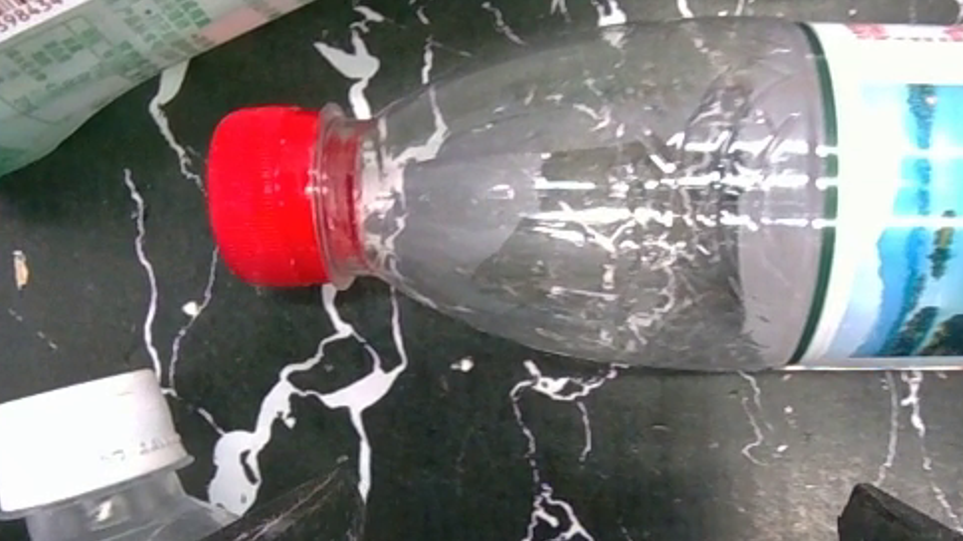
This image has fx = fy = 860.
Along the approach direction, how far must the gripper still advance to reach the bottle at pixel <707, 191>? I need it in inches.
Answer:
About 1.2 inches, forward only.
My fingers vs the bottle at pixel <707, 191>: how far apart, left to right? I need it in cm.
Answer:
1.7 centimeters right.
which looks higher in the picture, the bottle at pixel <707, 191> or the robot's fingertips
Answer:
In the picture, the bottle at pixel <707, 191> appears higher than the robot's fingertips.
